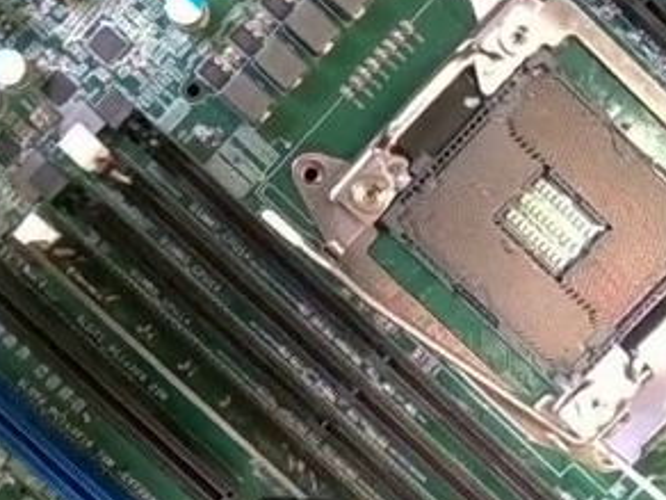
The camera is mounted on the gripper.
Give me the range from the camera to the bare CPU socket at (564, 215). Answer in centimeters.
21.0 cm.

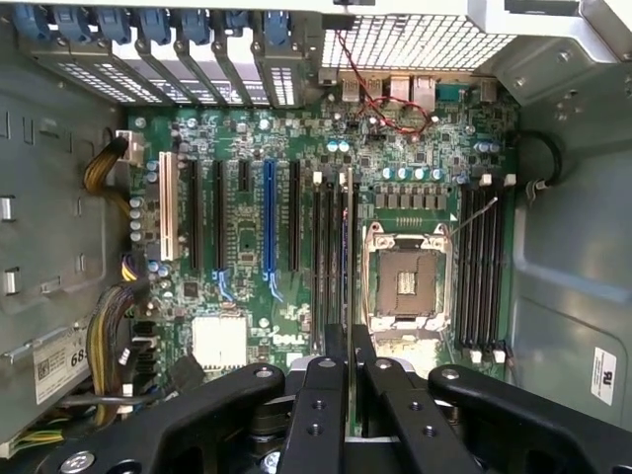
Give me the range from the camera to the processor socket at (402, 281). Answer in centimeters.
33.0 cm.

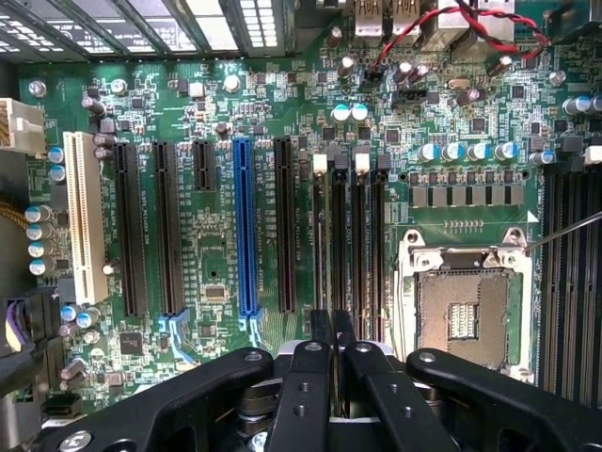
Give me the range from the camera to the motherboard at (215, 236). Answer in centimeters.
19.8 cm.

